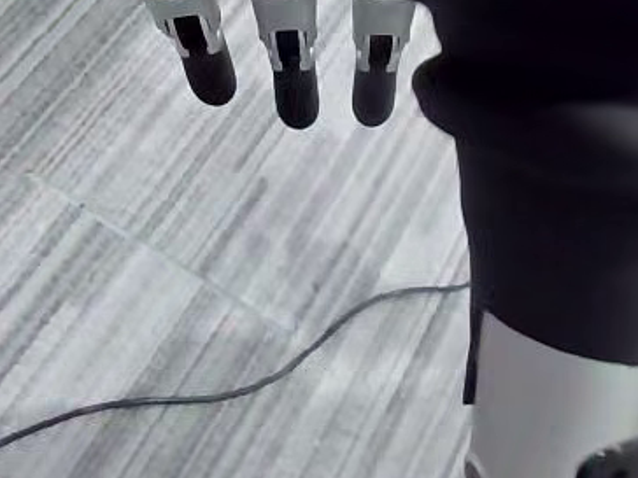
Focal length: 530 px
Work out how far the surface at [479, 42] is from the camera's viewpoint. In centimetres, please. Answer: 6.5 centimetres
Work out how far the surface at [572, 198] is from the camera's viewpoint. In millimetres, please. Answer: 63 millimetres
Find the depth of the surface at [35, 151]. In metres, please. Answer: 0.578 metres
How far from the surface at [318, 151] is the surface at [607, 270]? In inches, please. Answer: 22.5 inches
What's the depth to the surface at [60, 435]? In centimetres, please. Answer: 54.9 centimetres
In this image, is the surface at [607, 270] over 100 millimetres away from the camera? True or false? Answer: False
